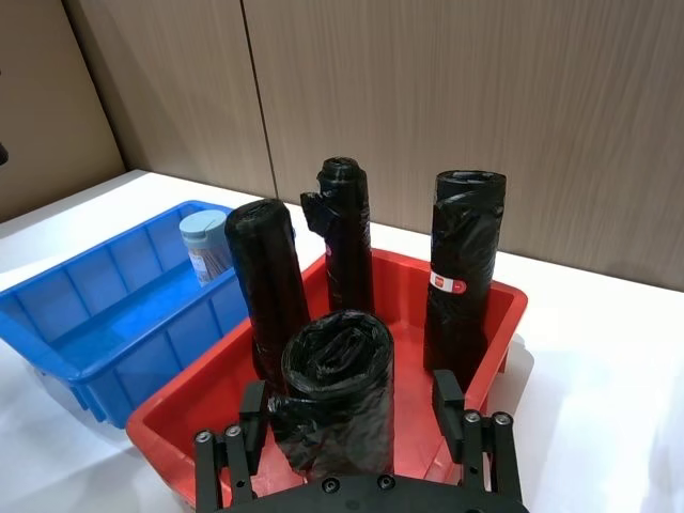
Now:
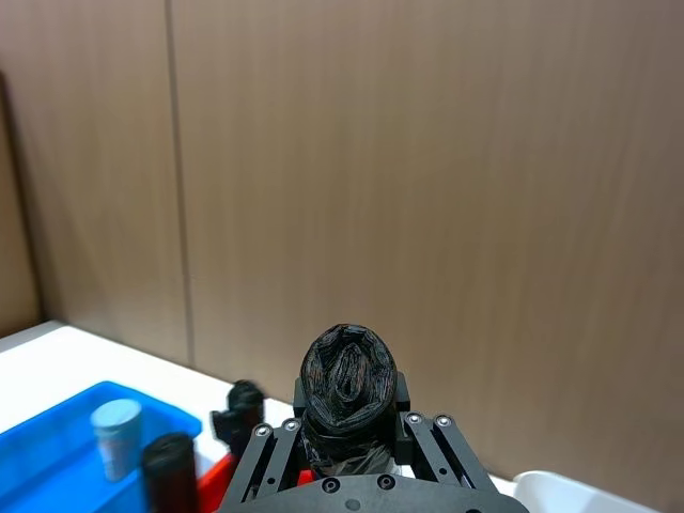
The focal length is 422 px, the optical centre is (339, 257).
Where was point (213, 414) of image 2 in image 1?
[302, 198]
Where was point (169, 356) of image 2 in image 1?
[252, 189]
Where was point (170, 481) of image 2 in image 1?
[263, 246]
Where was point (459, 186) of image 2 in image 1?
out of view
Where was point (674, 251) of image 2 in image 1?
out of view
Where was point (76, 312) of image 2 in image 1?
[158, 160]
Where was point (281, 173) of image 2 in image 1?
out of view
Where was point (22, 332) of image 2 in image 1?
[112, 181]
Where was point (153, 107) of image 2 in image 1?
out of view
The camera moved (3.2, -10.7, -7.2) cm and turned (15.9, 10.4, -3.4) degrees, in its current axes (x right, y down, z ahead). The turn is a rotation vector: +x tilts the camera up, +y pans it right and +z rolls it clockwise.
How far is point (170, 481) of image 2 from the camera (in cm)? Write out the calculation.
Match in image 1: (263, 246)
Lens distortion: small
Without the rotation = (263, 246) rotated by (-15.9, -10.4, 3.4) degrees = (173, 361)
Shift in y = 361 - 481 = -120 px
Pixels from centre = 361 - 257 = 104 px
Depth = (focal length × move down - pixels from centre × move ahead) / shift = (422 × (-10.7) - 104 × (-7.2)) / (-120) = (-4515.4 - (-748.8)) / (-120) = -3766.6 / (-120) = 31.4 cm
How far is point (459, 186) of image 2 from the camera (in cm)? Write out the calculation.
Match in image 1: out of view, so can't triangulate
Depth ≈ 45.1 cm
